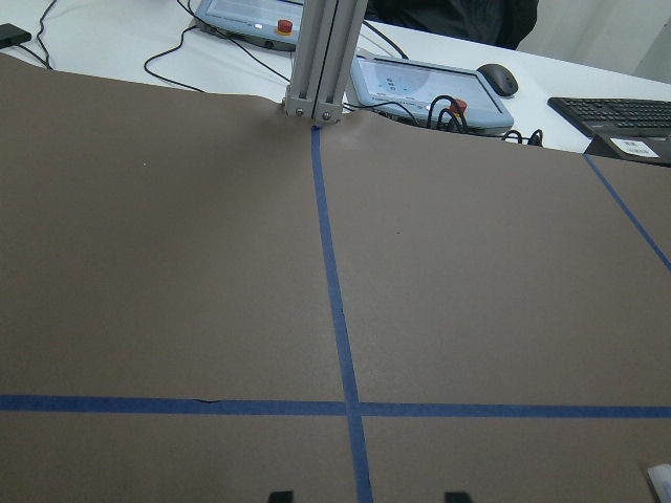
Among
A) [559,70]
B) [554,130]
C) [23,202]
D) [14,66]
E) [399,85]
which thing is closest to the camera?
[23,202]

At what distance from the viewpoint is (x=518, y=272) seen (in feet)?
1.558

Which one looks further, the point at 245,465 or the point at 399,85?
the point at 399,85

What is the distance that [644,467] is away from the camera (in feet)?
1.152

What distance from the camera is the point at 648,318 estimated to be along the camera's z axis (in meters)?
0.472

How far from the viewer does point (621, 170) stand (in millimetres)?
687

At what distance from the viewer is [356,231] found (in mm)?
464

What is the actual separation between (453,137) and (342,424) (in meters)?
0.442

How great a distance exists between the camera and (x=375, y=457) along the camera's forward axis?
1.023ft

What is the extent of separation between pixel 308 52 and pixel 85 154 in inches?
9.90

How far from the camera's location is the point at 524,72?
3.903 feet

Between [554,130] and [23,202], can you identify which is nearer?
[23,202]

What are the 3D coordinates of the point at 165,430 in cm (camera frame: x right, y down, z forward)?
(-10.3, 10.7, 29.4)

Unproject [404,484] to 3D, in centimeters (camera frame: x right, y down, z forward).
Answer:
(4.3, 14.4, 30.3)

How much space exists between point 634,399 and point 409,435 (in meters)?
0.205

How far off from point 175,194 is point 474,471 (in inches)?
13.09

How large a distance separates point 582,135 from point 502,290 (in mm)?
713

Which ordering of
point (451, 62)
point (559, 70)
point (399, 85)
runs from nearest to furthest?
point (399, 85) < point (451, 62) < point (559, 70)

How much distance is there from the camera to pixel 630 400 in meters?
0.393

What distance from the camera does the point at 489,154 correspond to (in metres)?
0.631

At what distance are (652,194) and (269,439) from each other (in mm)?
620

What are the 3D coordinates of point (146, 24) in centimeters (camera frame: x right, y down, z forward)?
(-35.8, -43.3, 91.8)

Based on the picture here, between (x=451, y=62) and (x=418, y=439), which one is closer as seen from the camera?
(x=418, y=439)
